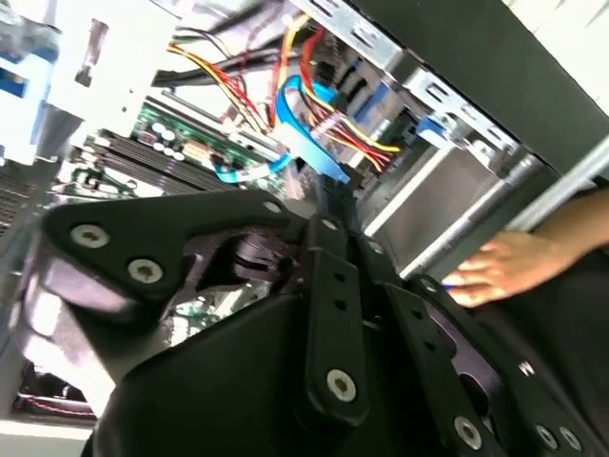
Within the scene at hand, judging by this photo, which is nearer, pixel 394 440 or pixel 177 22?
pixel 394 440

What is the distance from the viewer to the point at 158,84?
25.7 centimetres

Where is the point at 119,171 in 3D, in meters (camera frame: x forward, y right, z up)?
(0.336, -0.165, 0.049)

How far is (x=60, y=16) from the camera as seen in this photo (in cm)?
14.2

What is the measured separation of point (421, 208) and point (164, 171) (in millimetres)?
229

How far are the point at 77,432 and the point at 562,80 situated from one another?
43.1 cm

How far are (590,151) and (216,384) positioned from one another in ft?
0.786

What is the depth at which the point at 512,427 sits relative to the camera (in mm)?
84

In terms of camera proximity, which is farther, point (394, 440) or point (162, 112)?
point (162, 112)

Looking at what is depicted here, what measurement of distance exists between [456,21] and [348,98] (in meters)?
0.110

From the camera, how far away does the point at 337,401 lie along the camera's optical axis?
62 millimetres

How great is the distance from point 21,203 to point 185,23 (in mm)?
186

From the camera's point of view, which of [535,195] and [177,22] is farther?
[535,195]

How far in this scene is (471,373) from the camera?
0.334 feet

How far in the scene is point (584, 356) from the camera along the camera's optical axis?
542mm

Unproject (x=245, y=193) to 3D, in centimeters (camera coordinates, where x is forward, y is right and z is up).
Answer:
(11.1, -1.7, 1.0)

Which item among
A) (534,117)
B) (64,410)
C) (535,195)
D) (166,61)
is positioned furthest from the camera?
(64,410)

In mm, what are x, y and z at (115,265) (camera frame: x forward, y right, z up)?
(68, -34, -7)

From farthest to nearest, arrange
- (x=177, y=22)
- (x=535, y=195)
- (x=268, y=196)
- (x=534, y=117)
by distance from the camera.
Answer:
(x=535, y=195) > (x=534, y=117) > (x=177, y=22) > (x=268, y=196)

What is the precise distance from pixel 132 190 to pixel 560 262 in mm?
535

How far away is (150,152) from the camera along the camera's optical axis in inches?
12.95

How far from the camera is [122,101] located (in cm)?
16.5

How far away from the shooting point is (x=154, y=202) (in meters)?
0.088
